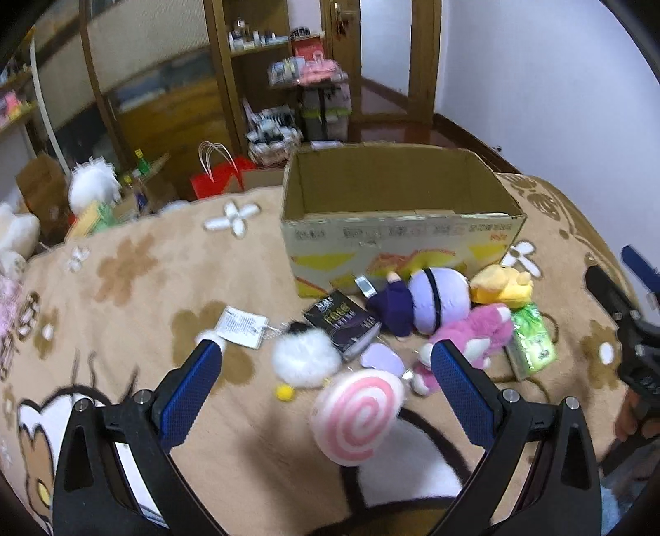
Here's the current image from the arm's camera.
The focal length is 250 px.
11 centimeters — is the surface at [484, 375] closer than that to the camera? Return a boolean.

true

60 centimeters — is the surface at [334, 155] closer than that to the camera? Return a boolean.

true

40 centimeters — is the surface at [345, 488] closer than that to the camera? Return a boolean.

true

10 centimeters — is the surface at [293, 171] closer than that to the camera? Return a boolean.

false

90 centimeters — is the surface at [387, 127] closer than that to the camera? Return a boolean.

false

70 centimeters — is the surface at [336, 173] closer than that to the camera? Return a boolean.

true

